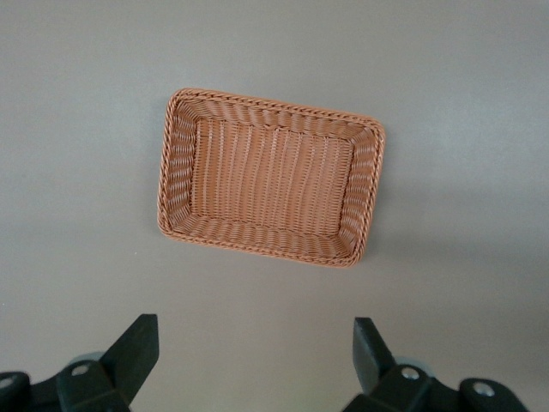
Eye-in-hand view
Tell me how much farther the gripper must advance to line up with the brown basket at (271,178). Answer in inches. -> 16.9 in
